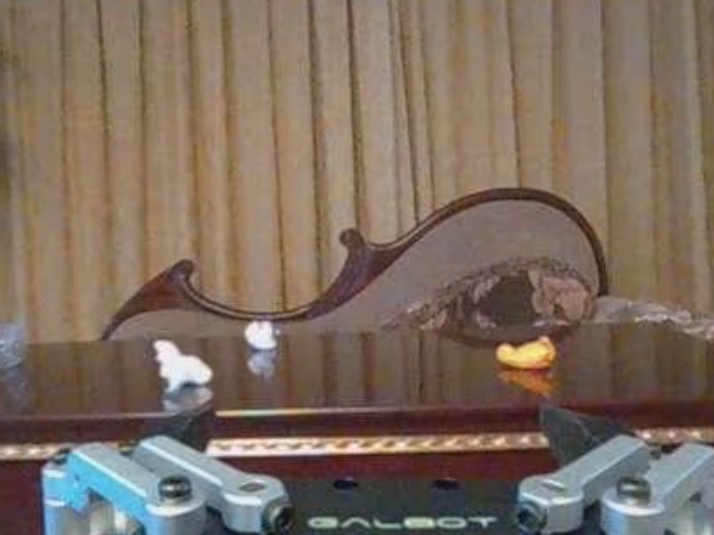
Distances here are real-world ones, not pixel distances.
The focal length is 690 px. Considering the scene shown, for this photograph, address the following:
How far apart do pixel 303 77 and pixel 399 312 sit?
1127 millimetres

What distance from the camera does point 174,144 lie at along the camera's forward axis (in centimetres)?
278.1

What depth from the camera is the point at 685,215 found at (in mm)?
2720

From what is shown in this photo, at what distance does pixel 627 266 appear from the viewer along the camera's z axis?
2.748m

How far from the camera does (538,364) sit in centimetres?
75.9

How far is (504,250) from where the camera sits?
2156 millimetres

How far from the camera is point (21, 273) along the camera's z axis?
2840 millimetres

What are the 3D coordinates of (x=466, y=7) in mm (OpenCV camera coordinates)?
(438, -1042, 2735)

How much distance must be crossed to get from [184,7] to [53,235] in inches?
42.75

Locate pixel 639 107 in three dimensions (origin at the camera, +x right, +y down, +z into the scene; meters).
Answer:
(1.119, -0.635, 2.713)

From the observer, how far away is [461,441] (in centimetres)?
61.8

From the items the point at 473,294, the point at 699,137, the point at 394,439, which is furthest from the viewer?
the point at 699,137

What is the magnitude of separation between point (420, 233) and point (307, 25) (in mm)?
1069

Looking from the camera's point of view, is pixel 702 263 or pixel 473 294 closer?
pixel 473 294

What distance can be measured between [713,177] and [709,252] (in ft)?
0.986

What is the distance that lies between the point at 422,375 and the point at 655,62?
2.430 metres

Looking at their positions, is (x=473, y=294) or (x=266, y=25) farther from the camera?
(x=266, y=25)

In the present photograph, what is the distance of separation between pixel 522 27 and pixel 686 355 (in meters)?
2.228

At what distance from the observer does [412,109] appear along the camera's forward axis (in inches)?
108.36

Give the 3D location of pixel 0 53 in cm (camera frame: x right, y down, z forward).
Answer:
(-148.2, -89.4, 280.3)

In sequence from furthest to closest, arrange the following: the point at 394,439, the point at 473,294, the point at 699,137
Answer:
the point at 699,137 → the point at 473,294 → the point at 394,439

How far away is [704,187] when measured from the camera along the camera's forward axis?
8.765 feet

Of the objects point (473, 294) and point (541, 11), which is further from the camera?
point (541, 11)
